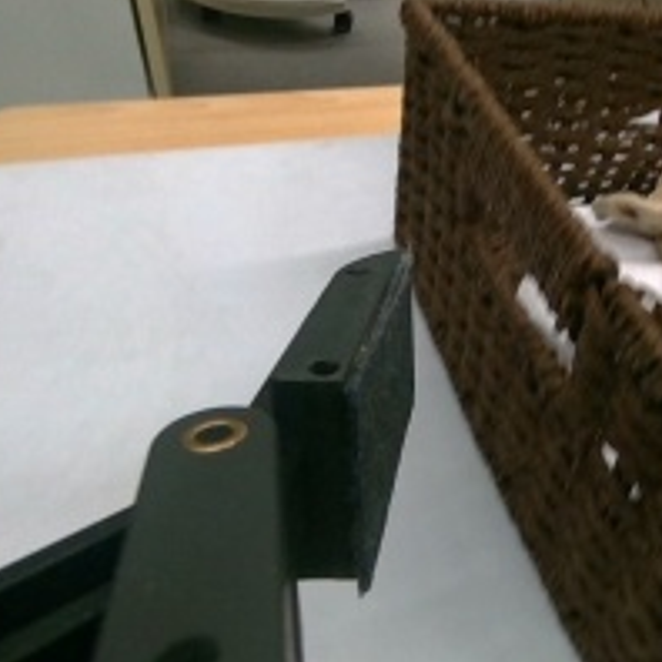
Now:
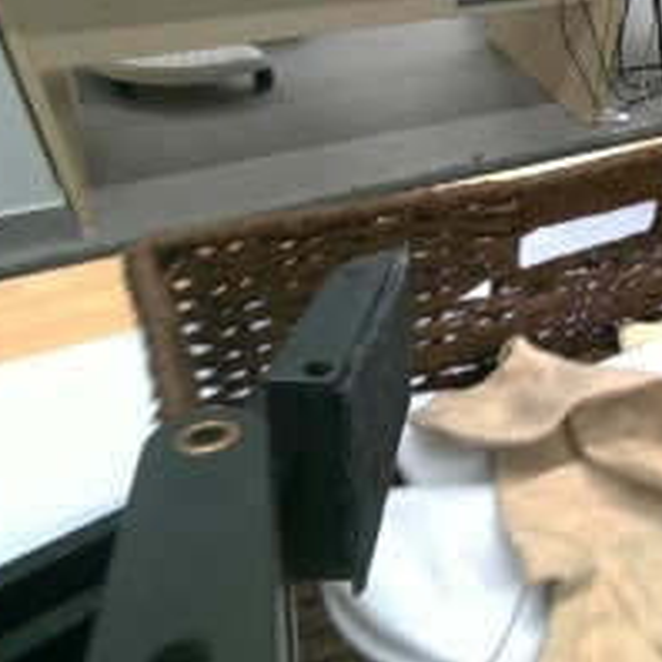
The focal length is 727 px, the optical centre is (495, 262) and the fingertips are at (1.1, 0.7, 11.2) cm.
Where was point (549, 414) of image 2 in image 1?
out of view
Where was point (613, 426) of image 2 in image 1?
out of view
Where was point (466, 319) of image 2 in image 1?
[636, 141]
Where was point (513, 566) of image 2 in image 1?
out of view
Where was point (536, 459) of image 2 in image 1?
out of view
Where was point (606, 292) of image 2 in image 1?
out of view
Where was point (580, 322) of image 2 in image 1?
out of view
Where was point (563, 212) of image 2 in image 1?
out of view
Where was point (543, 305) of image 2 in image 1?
out of view
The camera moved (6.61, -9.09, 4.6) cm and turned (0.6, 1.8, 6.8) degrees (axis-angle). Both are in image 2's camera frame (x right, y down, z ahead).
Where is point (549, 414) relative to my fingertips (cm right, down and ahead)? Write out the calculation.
In image 1: out of view, so can't triangulate
Estimated depth ≈ 27.9 cm
Right of the camera = (x − centre x) × depth / focal length = (549 − 495) × 27.9 / 727 = 2.1 cm
Down from the camera = (y − centre y) × depth / focal length = (414 − 262) × 27.9 / 727 = 5.8 cm
Offset = (right, down, depth) − fingertips = (2.1, 5.8, 27.9) − (1.1, 0.7, 11.2) = (1.0, 5.1, 16.7) cm
Would closing now pinch that exact spot? no
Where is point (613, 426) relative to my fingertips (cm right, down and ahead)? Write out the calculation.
In image 1: out of view, so can't triangulate
Estimated depth ≈ 29.7 cm
Right of the camera = (x − centre x) × depth / focal length = (613 − 495) × 29.7 / 727 = 4.8 cm
Down from the camera = (y − centre y) × depth / focal length = (426 − 262) × 29.7 / 727 = 6.7 cm
Offset = (right, down, depth) − fingertips = (4.8, 6.7, 29.7) − (1.1, 0.7, 11.2) = (3.7, 6.0, 18.5) cm
Would closing now pinch that exact spot? no
